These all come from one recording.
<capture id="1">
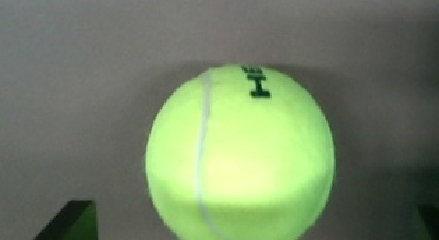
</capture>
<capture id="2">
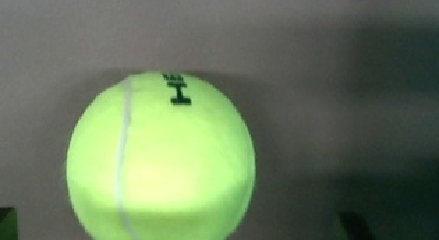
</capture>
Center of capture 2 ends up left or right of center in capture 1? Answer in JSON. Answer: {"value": "right"}
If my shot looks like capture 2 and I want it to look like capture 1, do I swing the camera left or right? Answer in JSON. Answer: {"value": "left"}
